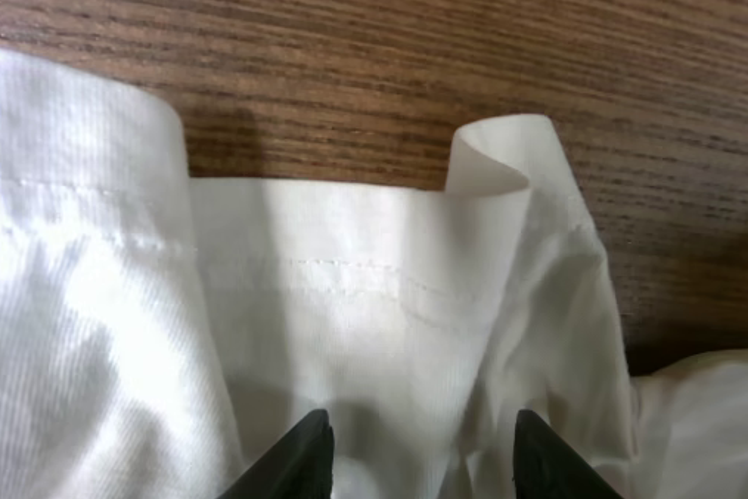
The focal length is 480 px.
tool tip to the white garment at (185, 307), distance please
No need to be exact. Approximately 2 in.
